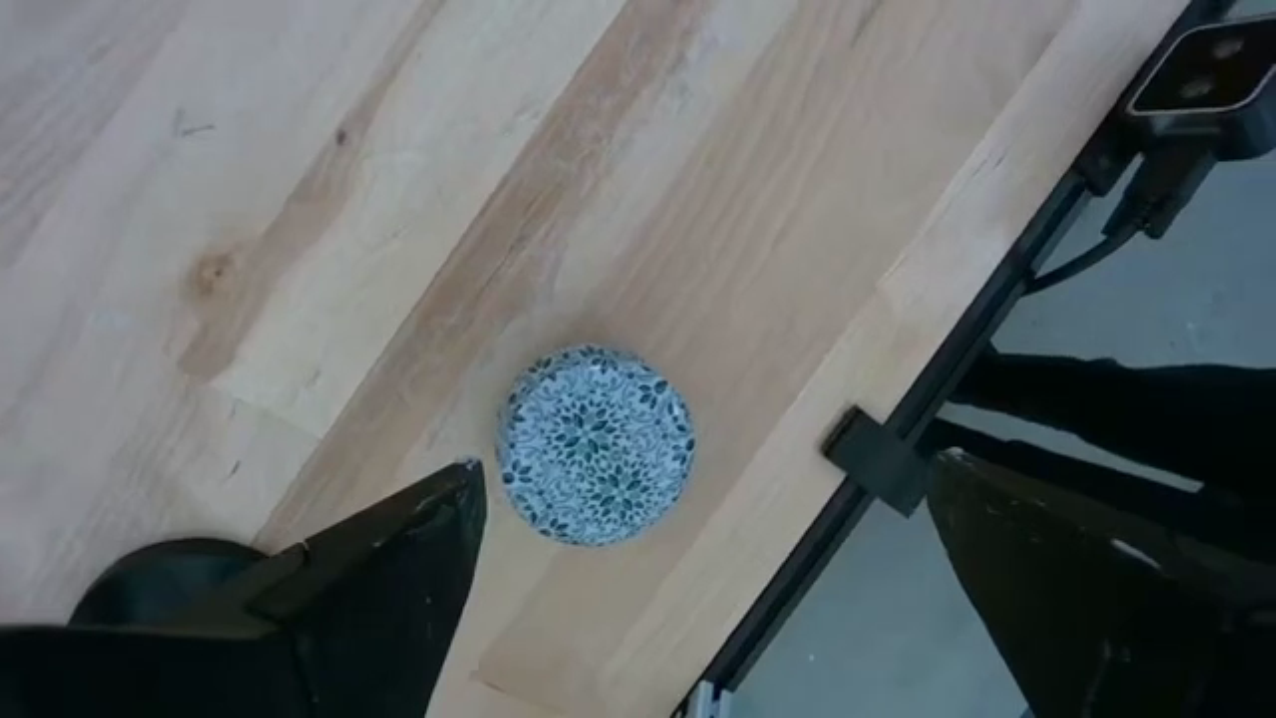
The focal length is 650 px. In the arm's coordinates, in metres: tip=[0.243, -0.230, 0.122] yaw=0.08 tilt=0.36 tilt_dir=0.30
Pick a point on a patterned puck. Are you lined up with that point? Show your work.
Patterned puck: at (595, 443)
Where the gripper would land: (568, 348)
Offset right in the image ≈ 0.005 m
Offset up in the image ≈ -0.027 m
Image right, in the arm's axes = (cos(yaw), sin(yaw)) = (cos(0.08), sin(0.08)) = (0.997, 0.080)
Image up, in the arm's axes = (-sin(yaw), cos(yaw)) = (-0.080, 0.997)
Move = offset right × image right + offset up × image up = 0.005 × (0.997, 0.080) + (-0.027) × (-0.080, 0.997) = (0.007, -0.027) m
Target = tip + move = (0.243, -0.230) + (0.007, -0.027) = (0.250, -0.257) m
Distance to move = √(0.007² + (-0.027)²) = 0.028 m
Lined up (within 0.02 m)? 0.028 ≥ 0.02, so no
